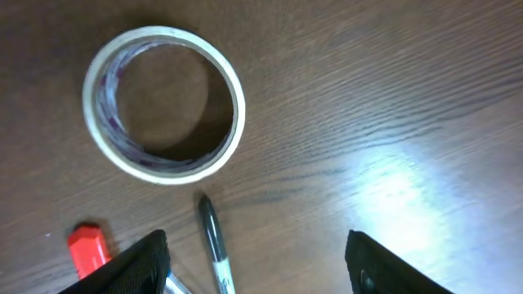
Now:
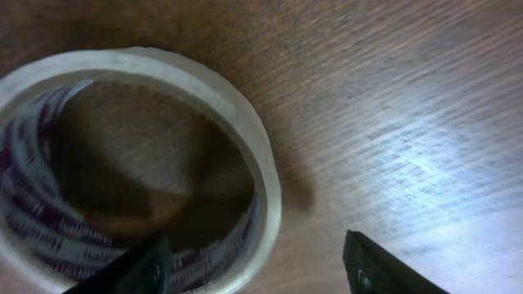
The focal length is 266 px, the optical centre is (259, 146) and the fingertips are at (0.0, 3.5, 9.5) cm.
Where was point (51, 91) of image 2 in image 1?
[136, 45]
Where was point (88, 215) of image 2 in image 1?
[130, 130]
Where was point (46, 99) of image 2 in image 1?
[128, 51]
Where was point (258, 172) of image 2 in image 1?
[232, 88]
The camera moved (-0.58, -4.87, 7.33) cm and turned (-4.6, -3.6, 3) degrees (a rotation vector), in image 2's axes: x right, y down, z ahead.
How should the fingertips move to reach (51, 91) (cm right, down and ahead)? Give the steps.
Match in image 1: (136, 45)
Lens distortion: small
Without the rotation = (136, 45) rotated by (4.6, 3.6, -3) degrees = (146, 29)
Disparity in x = 146 − 51 = 95 px
Pixels from centre = 146 − 259 = -113 px
Depth = (focal length × move right − pixels from centre × move ahead) / disparity = (266 × (-0.58) − (-113) × 7.33) / 95 = (-154.28 − (-828.29)) / 95 = 674.01 / 95 = 7.1 cm
Right of the camera = (x − centre x) × depth / focal length = (51 − 259) × 7.1 / 266 = -5.6 cm
Down from the camera = (y − centre y) × depth / focal length = (91 − 146) × 7.1 / 266 = -1.5 cm
From the fingertips = (right, down, depth) − fingertips = (-5.6, -1.5, 7.1) − (0.0, 3.5, 9.5) = (-5.6, -5.0, -2.4) cm
Is that point where the fingertips would close? no
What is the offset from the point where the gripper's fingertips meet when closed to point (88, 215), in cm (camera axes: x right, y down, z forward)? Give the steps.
Match in image 1: (130, 130)
Lens distortion: small
Without the rotation = (130, 130) rotated by (4.6, 3.6, -3) degrees = (148, 115)
Disparity in y = 115 − 215 = -100 px
Pixels from centre = 115 − 146 = -31 px
Depth = (focal length × move down − pixels from centre × move ahead) / disparity = (266 × (-4.87) − (-31) × 7.33) / (-100) = (-1295.42 − (-227.23)) / (-100) = -1068.19 / (-100) = 10.7 cm
Right of the camera = (x − centre x) × depth / focal length = (88 − 259) × 10.7 / 266 = -6.9 cm
Down from the camera = (y − centre y) × depth / focal length = (215 − 146) × 10.7 / 266 = 2.8 cm
From the fingertips = (right, down, depth) − fingertips = (-6.9, 2.8, 10.7) − (0.0, 3.5, 9.5) = (-6.9, -0.7, 1.2) cm
Is that point where the fingertips would close? no
